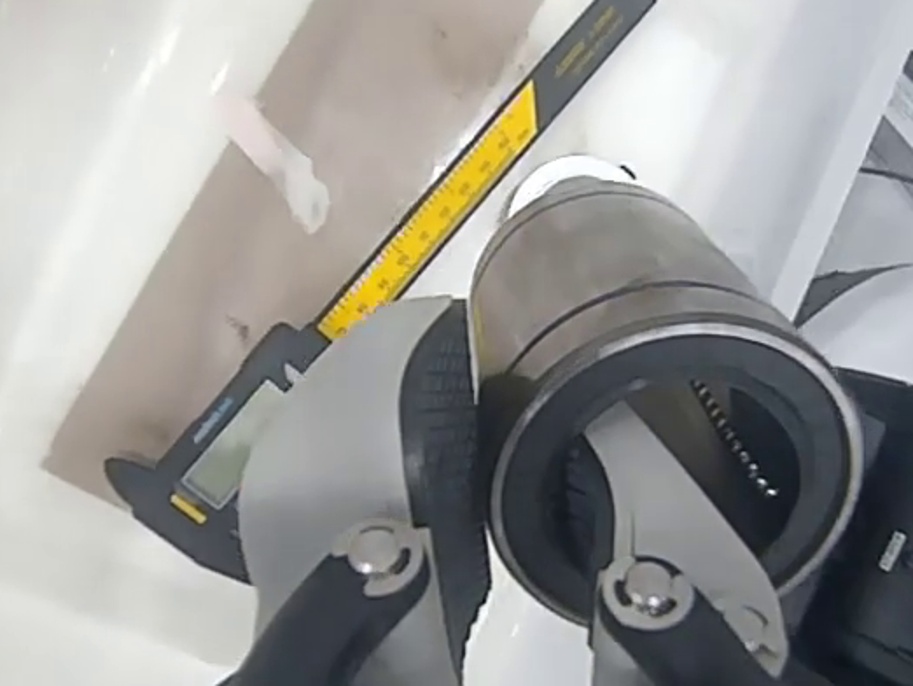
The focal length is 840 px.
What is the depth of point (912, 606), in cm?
81.2
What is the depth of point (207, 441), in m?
0.249
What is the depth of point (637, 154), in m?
0.287
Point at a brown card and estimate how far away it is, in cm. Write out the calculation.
Position in the image: (401, 48)
Edges: (212, 174), (359, 265)
Span in pixels = sqrt((359 - 212)^2 + (265 - 174)^2) = 173 px
Physical span: about 5.5 cm
Depth = focal length * physical span / span in pixels = 840 * 5.5 / 173 = 26.7 cm
